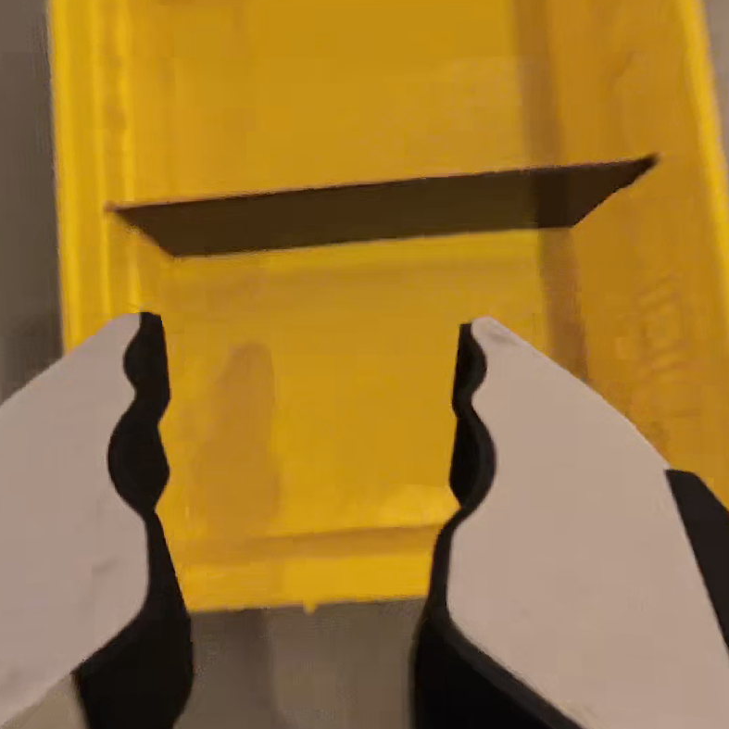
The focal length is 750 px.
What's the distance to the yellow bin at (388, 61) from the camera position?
It's roughly 35.6cm from the lens.

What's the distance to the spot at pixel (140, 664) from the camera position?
It's roughly 6.9cm from the lens.

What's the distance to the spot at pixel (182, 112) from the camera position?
It's roughly 35.0cm from the lens.

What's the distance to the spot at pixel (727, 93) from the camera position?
It's roughly 35.8cm from the lens.

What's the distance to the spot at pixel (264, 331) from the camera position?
It's roughly 33.8cm from the lens.

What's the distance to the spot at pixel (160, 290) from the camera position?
It's roughly 32.0cm from the lens.

